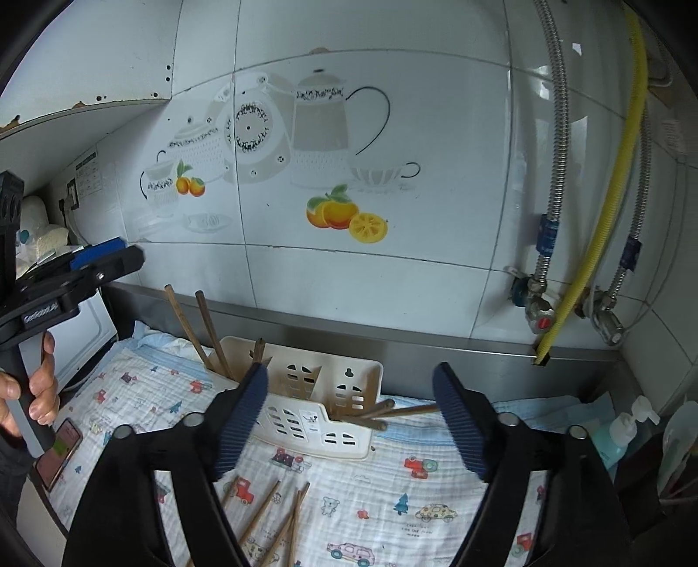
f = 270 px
**Question:** At what distance from the camera does the point at (x=440, y=209) appear? Give it in cm. Just the number.
**Answer:** 27.9

**Question:** Is the point at (x=291, y=497) located more distant from the camera compared to the point at (x=515, y=131)? Reply YES or NO.
**Answer:** YES

**Question:** Is the point at (x=357, y=496) less than 10 cm out from the lens? Reply YES or NO.
**Answer:** NO

**Question:** depth from camera for the point at (x=520, y=356)
Give it in cm. Just the number.
**Answer:** 31.9

**Question:** How far are the point at (x=245, y=174) and the point at (x=515, y=131) from each other? Give it in cm. Just the number.
**Answer:** 33.1

